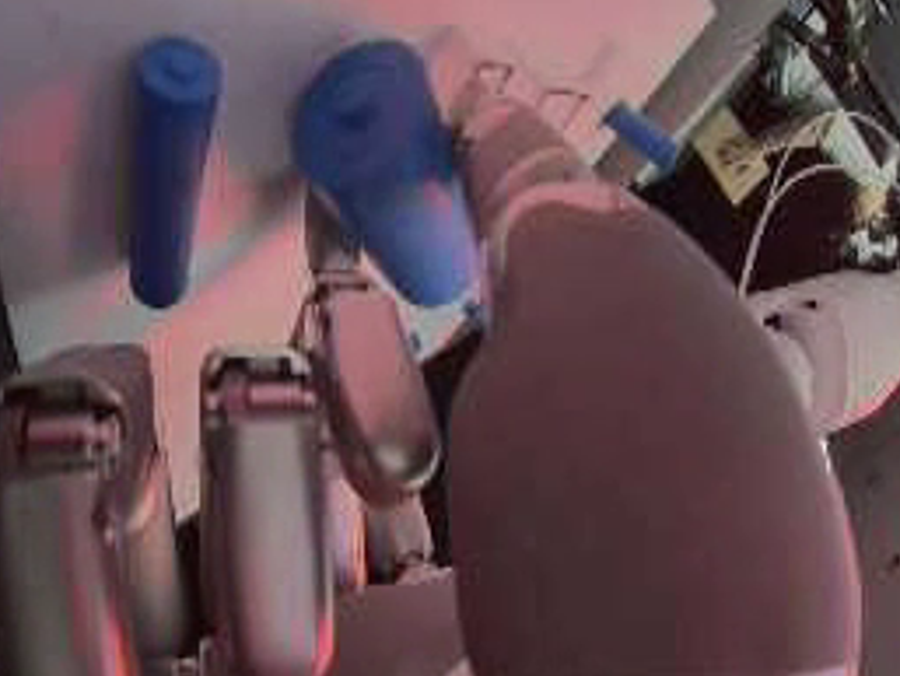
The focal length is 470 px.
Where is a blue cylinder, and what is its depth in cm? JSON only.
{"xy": [173, 78], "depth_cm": 6.4}
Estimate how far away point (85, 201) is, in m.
0.078
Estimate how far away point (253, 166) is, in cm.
11.0
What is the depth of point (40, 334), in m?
0.089
